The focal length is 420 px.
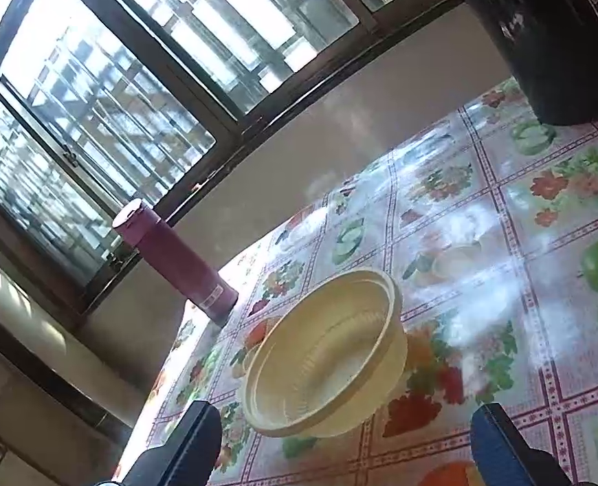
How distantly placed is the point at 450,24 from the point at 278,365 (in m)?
1.073

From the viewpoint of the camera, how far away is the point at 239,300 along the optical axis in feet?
2.098

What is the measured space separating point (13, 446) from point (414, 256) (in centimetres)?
214.1

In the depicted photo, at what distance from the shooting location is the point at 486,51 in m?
1.027

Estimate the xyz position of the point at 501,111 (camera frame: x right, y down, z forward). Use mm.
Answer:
(246, -172, 467)

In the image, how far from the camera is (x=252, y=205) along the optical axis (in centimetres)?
147.0

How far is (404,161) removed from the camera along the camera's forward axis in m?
0.562

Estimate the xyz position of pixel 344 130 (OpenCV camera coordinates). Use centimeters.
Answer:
(13.4, -34.4, 125.9)

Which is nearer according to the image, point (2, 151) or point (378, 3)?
point (378, 3)

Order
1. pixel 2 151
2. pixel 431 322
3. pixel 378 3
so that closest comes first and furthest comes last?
1. pixel 431 322
2. pixel 378 3
3. pixel 2 151

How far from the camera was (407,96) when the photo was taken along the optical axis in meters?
1.157

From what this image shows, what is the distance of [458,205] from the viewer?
0.384 m

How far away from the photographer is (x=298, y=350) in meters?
0.349

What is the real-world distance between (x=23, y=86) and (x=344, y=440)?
1.978 m

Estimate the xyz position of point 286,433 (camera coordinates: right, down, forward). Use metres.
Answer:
(-0.009, 0.114, 0.237)

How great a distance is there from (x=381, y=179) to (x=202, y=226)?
1093 mm

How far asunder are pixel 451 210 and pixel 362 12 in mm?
1021

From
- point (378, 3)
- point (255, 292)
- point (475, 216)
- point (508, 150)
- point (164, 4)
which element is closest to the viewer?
point (475, 216)

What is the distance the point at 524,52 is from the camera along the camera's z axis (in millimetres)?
334

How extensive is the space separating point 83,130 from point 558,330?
1.832 m

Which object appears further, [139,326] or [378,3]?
[139,326]

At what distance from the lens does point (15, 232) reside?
191.0 cm

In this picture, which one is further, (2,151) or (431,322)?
(2,151)
